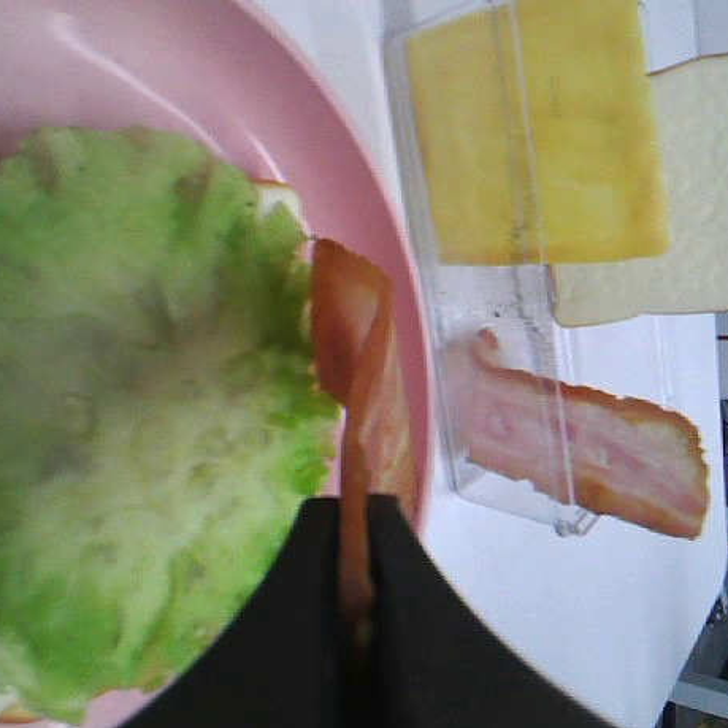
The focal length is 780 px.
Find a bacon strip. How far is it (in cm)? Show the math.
Position in the image: (639, 471)
Opposite edges: (458, 387), (707, 496)
Apparent size = √((707 − 458)² + (496 − 387)²) = 272 px
Actual size ≈ 9.3 cm
Distance = focal length × actual size ÷ apparent size = 780 × 9.3 ÷ 272 = 26.7 cm
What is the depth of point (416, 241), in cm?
28.7
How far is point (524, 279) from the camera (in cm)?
25.9
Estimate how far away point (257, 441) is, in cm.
18.3
